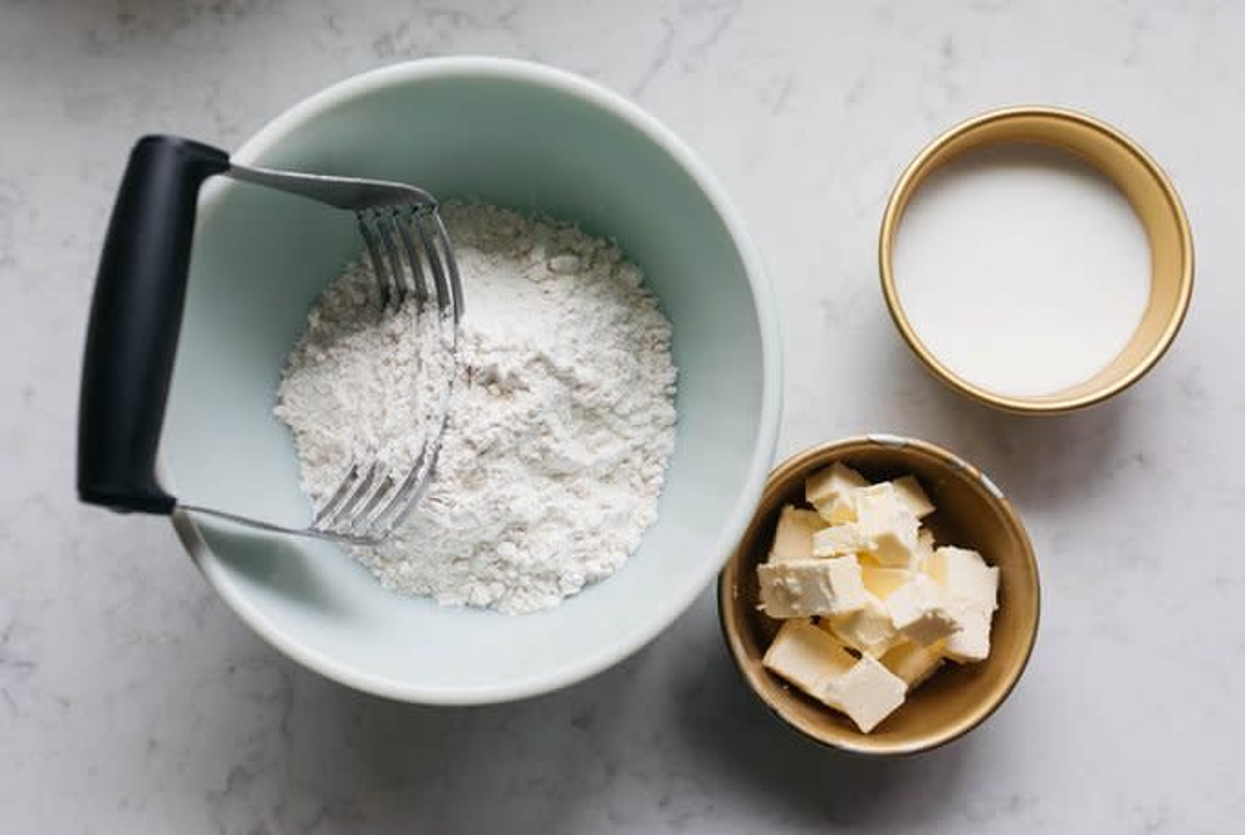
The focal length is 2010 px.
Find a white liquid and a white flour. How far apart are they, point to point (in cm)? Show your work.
White liquid: pixel (1022, 270), depth: about 67.7 cm
White flour: pixel (508, 414), depth: about 60.3 cm
Difference in the image plane: about 17.6 cm
Depth difference = 67.7 - 60.3 = 7.4 cm
Distance = sqrt(difference in the image plane^2 + depth difference^2) = sqrt(17.6^2 + 7.4^2) = 19.1 cm
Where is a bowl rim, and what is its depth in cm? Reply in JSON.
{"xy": [768, 379], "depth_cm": 59.5}
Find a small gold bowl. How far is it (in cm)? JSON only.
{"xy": [949, 524], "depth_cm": 67.7}
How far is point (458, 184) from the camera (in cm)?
64.4
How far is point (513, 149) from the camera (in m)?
0.632
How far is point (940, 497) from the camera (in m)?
0.673
